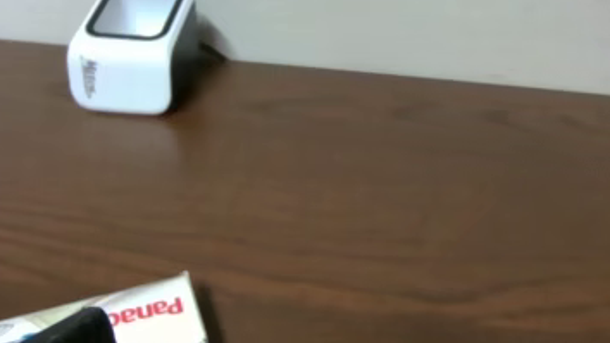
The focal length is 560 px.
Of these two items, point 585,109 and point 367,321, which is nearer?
point 367,321

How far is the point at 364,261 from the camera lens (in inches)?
13.73

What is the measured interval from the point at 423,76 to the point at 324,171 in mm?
211

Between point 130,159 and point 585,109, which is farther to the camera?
point 585,109

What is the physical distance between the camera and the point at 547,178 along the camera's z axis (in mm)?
425

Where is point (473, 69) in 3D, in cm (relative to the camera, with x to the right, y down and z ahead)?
(17.8, -10.8, 57.1)

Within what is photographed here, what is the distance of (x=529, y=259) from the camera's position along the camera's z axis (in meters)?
0.346

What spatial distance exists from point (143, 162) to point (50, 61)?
0.234 metres

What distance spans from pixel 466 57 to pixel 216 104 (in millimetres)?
257

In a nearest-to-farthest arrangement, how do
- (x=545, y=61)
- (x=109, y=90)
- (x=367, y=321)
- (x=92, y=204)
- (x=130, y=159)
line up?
(x=367, y=321), (x=92, y=204), (x=130, y=159), (x=109, y=90), (x=545, y=61)

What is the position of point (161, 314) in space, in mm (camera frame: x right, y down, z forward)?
(-67, 68, 284)

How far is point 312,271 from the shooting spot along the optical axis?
0.343 m

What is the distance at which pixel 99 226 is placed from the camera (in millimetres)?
382

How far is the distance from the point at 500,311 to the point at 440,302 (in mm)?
35

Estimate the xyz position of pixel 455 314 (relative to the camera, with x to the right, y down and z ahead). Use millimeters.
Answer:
(86, 81, 310)

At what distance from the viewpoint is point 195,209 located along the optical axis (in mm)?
396

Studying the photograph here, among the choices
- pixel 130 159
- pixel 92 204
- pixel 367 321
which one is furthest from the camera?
pixel 130 159

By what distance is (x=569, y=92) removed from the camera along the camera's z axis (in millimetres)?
559

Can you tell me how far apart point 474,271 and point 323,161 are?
157mm

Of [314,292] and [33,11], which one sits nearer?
[314,292]

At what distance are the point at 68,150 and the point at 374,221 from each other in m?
0.245

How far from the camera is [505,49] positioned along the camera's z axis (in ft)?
1.815

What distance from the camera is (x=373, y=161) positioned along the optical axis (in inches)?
17.54
